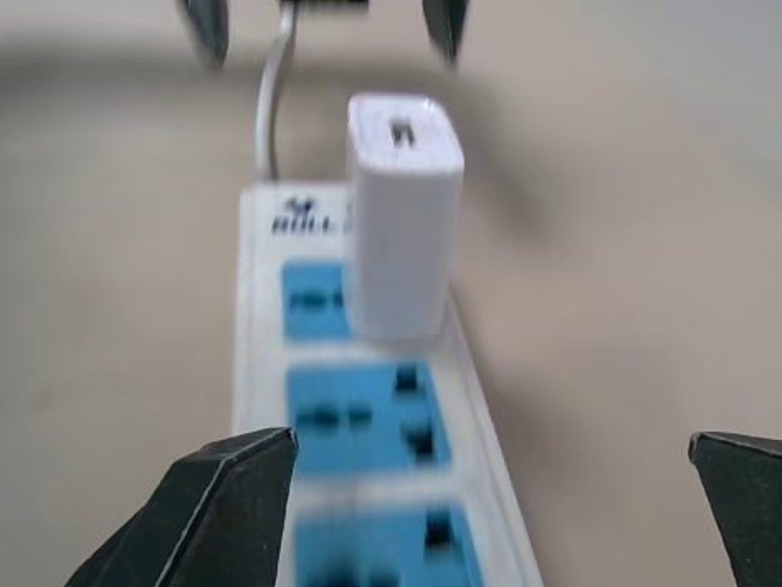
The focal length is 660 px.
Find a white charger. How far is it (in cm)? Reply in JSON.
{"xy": [405, 154], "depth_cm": 15.1}
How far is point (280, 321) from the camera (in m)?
0.176
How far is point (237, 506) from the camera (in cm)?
7.6
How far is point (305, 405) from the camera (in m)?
0.158
